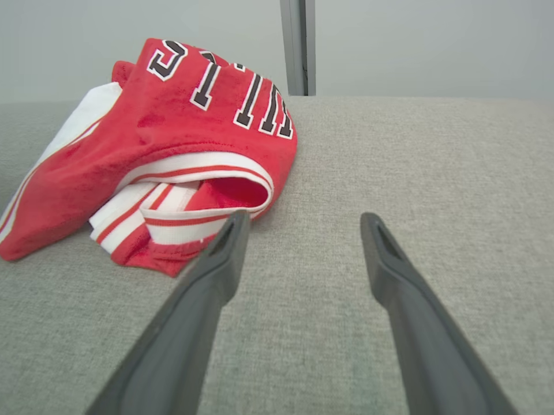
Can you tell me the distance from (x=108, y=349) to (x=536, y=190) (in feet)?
0.89

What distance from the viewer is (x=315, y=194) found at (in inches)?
7.54

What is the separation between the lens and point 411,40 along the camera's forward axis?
1.680 ft

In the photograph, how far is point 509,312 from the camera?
0.12 m

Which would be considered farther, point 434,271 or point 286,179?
point 286,179

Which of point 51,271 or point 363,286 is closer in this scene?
point 363,286

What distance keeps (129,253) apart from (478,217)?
0.21 metres

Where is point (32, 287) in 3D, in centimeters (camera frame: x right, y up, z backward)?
(-13.4, -4.4, -16.6)

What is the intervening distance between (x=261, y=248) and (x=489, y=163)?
185 mm

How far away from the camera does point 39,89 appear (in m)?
0.79

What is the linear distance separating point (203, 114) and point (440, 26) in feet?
1.72

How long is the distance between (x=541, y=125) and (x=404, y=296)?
0.29m

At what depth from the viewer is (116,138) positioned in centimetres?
19.6

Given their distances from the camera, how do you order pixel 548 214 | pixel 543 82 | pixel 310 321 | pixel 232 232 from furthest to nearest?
1. pixel 543 82
2. pixel 548 214
3. pixel 310 321
4. pixel 232 232

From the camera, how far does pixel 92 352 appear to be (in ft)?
0.45

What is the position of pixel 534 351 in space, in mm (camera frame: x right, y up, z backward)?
(112, -63, -108)

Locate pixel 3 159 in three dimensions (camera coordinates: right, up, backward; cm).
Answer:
(-26.2, 4.6, -28.8)

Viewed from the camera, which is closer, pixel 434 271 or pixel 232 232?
pixel 232 232

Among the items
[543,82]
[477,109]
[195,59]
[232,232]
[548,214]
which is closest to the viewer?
[232,232]

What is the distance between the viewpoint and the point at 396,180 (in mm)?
194

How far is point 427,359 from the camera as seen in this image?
5.9 cm

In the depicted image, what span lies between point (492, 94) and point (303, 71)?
40.0cm

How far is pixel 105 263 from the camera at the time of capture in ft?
0.56
